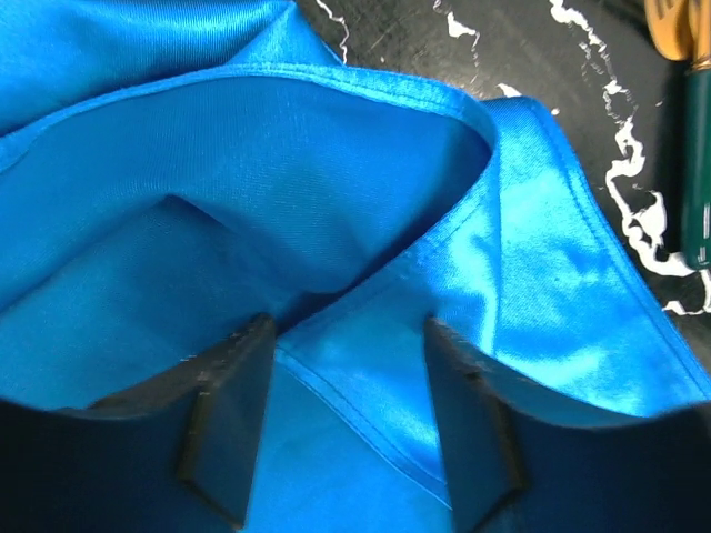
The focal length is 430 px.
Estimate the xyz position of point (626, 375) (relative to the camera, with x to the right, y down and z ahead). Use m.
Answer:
(0.124, 0.048, 0.197)

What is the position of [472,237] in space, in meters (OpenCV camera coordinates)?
(0.036, -0.011, 0.136)

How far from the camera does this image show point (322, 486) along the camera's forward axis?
0.166 meters

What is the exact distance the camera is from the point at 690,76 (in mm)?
178

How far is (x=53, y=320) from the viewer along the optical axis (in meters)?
0.138

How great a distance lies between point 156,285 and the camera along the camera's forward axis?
14.2 cm

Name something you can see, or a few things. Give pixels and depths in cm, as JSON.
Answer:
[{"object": "napkin", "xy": [367, 222], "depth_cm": 13.2}]

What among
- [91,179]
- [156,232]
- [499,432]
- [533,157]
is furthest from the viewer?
[533,157]

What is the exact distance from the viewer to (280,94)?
0.385 ft

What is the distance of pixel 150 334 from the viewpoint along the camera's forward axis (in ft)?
0.477

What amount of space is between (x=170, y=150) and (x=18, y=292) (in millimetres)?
63

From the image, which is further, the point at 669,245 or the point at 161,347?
the point at 669,245

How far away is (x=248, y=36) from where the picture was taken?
12.5 cm

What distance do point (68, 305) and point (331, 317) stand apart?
0.279 feet

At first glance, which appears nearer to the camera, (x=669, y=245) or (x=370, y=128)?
(x=370, y=128)

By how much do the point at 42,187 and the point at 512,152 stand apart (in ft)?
0.487

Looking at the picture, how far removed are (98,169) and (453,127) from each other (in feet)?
0.333

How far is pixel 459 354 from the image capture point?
10.8 centimetres
